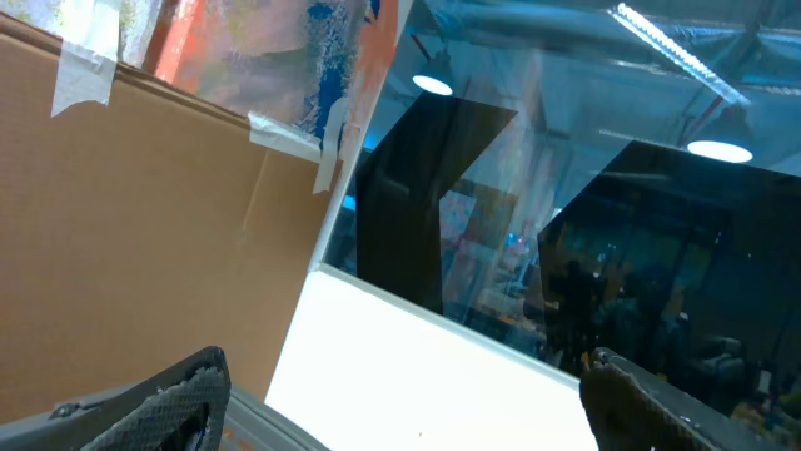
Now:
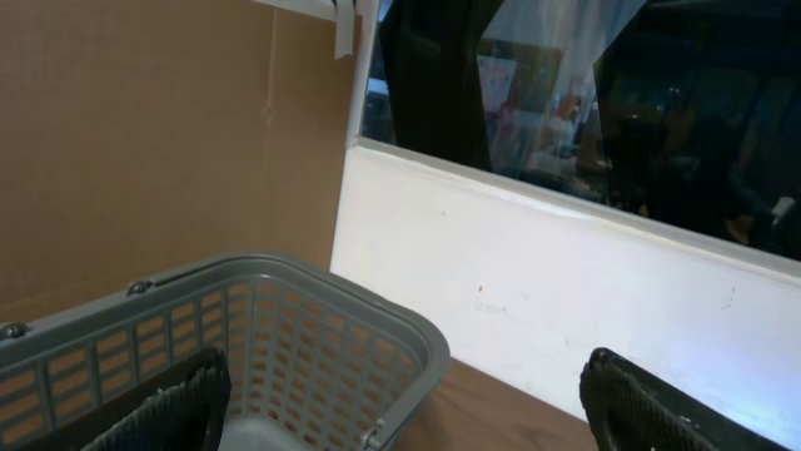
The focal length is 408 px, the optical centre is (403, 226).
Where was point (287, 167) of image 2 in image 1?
[247, 286]
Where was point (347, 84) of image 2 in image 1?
[319, 215]
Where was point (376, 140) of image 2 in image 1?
[337, 269]
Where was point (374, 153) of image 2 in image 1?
[334, 279]
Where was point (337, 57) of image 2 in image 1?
[315, 192]
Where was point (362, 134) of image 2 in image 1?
[325, 261]
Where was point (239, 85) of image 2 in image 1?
[220, 209]
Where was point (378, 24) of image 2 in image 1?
[356, 167]
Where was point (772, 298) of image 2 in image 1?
out of view
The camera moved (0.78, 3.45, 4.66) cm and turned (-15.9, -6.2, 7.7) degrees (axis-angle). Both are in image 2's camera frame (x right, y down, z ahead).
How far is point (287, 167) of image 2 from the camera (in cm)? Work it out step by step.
Match in image 1: (247, 286)
Lens distortion: small
Corrected for the turn = (247, 286) rotated by (15.9, 6.2, -7.7) degrees = (298, 189)
Disparity in y = 189 - 167 = 22 px
Pixels from centre = 189 - 226 = -37 px
Depth = (focal length * move down - pixels from centre * move ahead) / disparity = (408 * 3.45 - (-37) * 4.66) / 22 = (1407.6 - (-172.42)) / 22 = 1580.02 / 22 = 71.8 cm
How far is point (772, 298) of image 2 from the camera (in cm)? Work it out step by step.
Match in image 1: out of view, so can't triangulate
Depth ~ 57.7 cm
